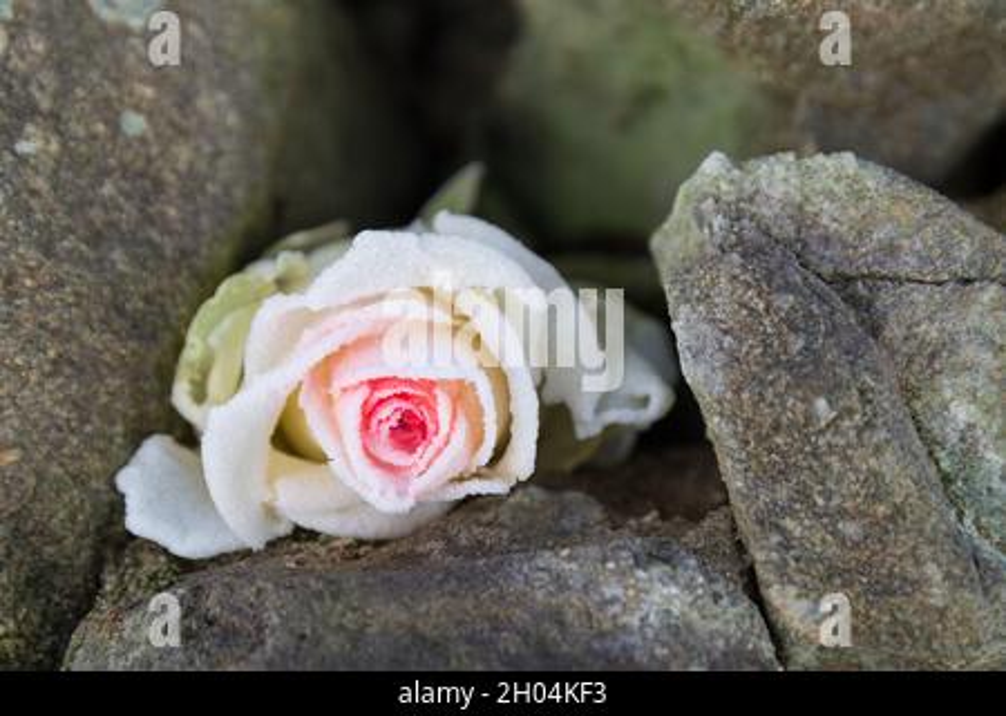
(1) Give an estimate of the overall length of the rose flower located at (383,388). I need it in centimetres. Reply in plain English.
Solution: Around 7.9 cm long.
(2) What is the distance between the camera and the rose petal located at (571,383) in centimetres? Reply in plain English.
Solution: 32.4 cm from the camera.
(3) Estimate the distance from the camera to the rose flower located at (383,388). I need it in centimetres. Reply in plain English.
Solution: The depth is 30.4 cm.
